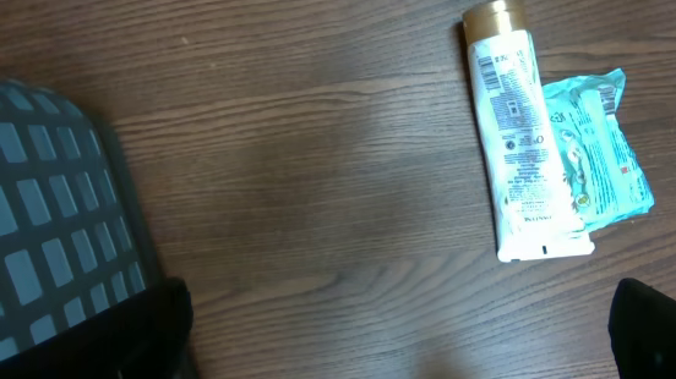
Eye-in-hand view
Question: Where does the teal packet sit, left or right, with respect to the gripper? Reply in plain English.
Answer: The answer is right.

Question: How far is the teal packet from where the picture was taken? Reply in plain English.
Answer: Approximately 32 centimeters.

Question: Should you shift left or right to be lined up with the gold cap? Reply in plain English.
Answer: right

